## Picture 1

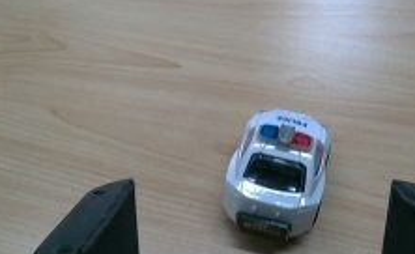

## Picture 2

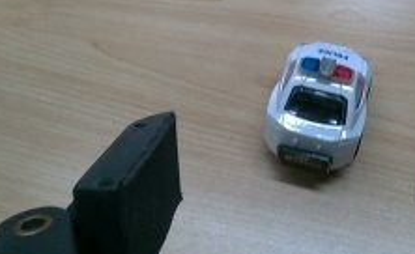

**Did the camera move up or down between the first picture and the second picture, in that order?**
down

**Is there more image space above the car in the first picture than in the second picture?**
yes

